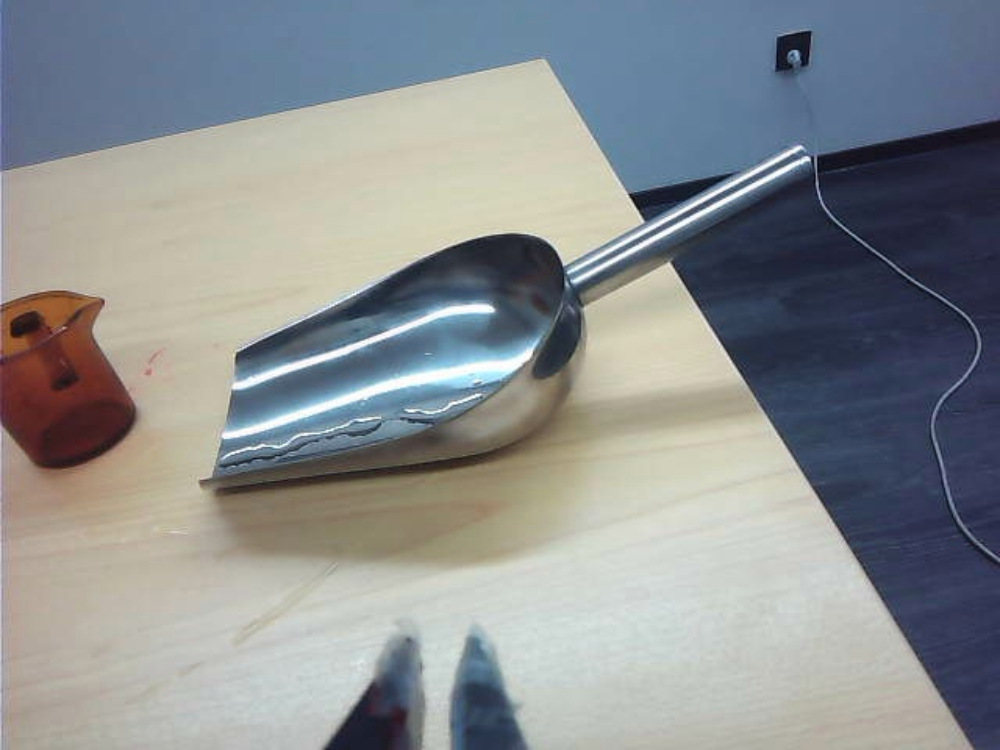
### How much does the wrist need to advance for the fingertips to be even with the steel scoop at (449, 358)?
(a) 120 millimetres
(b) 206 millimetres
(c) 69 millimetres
b

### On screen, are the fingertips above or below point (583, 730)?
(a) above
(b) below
a

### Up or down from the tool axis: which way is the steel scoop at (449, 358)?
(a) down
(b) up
a

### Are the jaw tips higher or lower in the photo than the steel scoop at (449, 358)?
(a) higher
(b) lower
b

